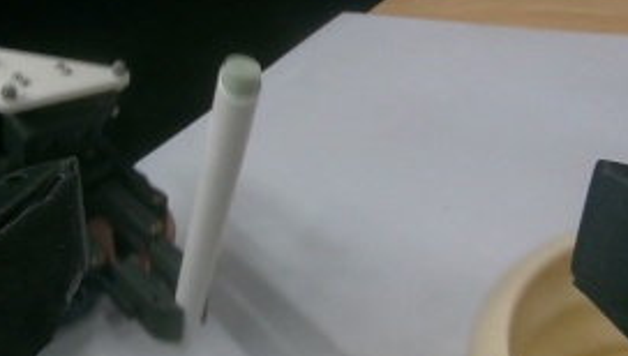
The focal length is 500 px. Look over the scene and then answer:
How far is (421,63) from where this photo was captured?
0.473 metres

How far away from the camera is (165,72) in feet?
3.746

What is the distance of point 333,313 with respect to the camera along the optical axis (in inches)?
11.70

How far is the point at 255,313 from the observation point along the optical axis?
318mm

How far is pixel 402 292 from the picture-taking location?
0.291 metres

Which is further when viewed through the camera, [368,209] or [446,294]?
[368,209]

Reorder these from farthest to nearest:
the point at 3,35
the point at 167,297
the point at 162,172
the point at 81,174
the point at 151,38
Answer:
the point at 151,38 > the point at 3,35 > the point at 162,172 > the point at 81,174 > the point at 167,297

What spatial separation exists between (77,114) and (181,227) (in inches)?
7.33

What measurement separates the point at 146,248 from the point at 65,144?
6.9 cm

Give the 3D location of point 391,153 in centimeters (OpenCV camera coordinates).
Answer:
(5.8, -1.9, 38.8)

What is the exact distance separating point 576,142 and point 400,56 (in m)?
0.206

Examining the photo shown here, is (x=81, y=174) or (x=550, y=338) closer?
(x=550, y=338)

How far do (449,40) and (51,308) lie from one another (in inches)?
18.46

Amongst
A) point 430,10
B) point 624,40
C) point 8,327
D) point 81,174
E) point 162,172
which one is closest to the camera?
point 8,327

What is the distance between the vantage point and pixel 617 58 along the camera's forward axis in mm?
379

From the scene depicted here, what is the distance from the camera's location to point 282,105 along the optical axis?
50.9cm

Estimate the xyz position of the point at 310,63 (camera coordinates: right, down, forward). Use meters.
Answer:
(-0.005, -0.127, 0.554)

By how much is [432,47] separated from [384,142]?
141mm

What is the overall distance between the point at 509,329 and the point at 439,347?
0.118 m

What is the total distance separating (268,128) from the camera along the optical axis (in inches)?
19.08

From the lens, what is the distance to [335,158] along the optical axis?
0.410 metres

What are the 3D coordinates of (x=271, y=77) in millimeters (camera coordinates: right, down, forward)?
(-50, -115, 568)

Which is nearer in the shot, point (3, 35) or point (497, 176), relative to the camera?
point (497, 176)
